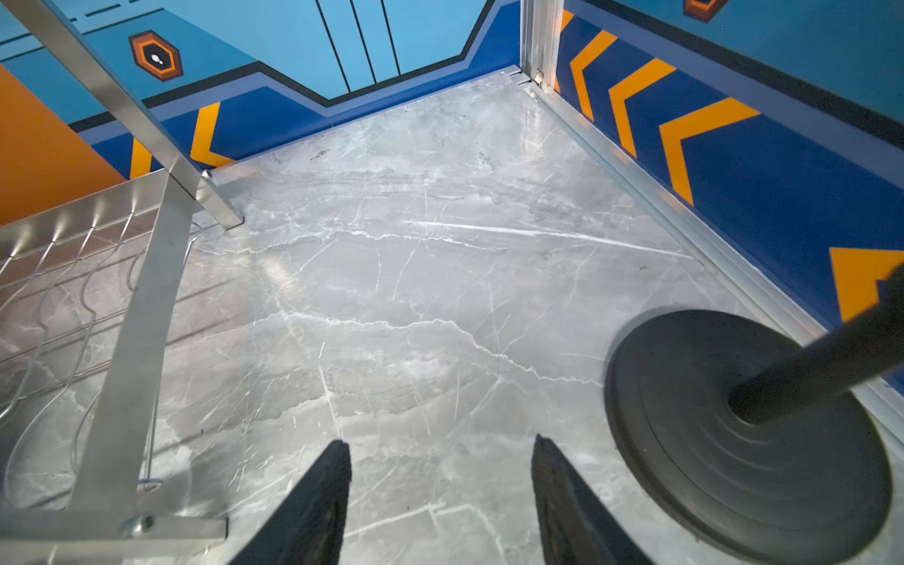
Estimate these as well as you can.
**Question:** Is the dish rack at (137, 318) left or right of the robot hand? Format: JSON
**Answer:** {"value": "left"}

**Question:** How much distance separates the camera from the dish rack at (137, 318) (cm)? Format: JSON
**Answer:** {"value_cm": 20.5}

